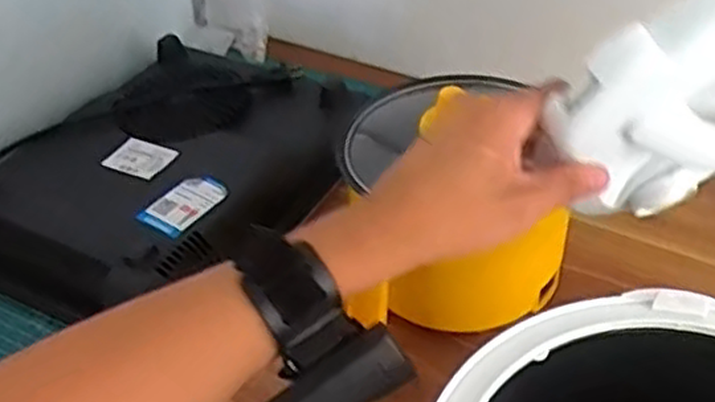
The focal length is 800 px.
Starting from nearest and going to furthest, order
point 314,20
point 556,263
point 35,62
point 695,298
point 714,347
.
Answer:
point 695,298 → point 714,347 → point 556,263 → point 35,62 → point 314,20

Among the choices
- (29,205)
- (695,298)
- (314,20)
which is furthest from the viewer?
(314,20)

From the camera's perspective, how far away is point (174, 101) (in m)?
0.767

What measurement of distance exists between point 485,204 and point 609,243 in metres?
0.306

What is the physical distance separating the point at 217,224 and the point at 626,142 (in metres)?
0.358

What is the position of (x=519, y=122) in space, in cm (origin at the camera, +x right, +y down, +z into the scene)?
(7.9, -3.8, 38.3)

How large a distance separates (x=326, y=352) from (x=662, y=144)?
0.195 m

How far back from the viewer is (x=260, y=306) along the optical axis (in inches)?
13.89

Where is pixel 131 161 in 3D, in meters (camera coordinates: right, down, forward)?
(-0.195, -0.034, 0.703)

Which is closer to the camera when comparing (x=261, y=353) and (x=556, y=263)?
(x=261, y=353)

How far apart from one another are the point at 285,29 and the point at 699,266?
0.513 metres

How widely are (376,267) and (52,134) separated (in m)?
0.471

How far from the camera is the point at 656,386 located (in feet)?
1.333

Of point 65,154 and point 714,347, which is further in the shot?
point 65,154

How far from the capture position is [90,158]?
0.726 m

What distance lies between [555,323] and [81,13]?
645mm

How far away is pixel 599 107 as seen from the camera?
36.7 cm

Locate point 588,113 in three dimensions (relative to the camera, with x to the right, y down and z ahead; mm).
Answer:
(109, -41, 370)

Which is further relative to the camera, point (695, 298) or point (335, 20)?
point (335, 20)

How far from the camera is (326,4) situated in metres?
0.991

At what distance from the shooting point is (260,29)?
2.862 ft

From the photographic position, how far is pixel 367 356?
0.366 meters

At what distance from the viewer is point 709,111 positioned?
462mm
